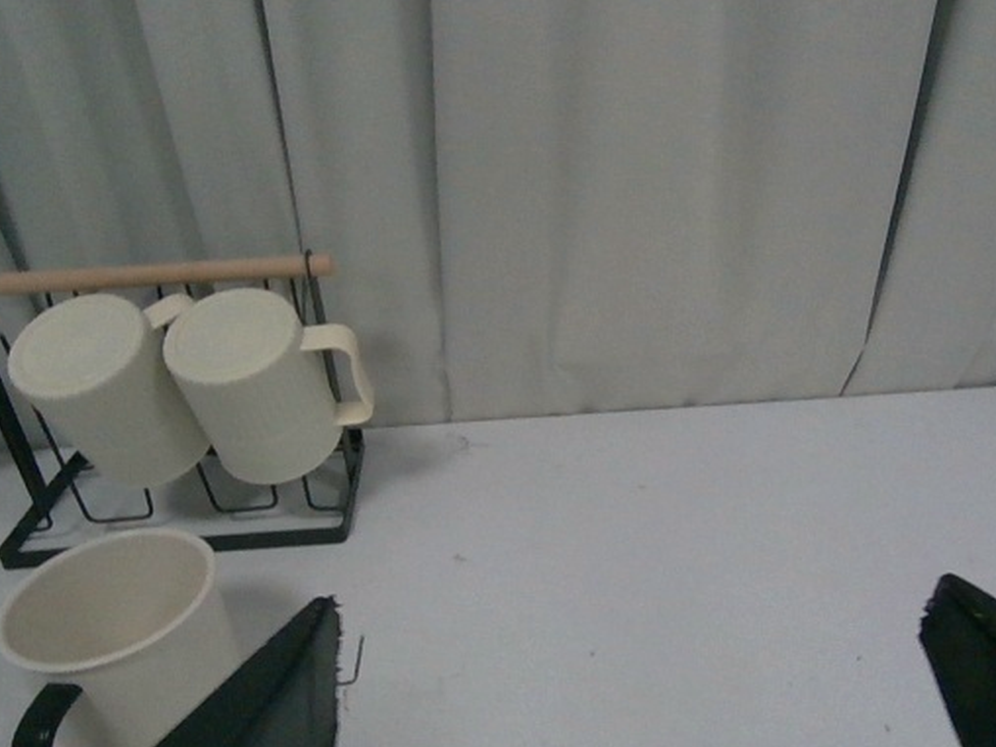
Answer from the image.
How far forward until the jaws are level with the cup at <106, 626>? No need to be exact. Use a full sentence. The approach-axis offset between the TCP and the cup at <106, 626> is 22 centimeters.
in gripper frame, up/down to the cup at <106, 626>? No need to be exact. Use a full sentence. The gripper's vertical error to the cup at <106, 626>, expressed in its own frame, is 22 centimeters down.
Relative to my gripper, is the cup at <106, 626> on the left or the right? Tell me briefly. The cup at <106, 626> is positioned to the gripper's left.
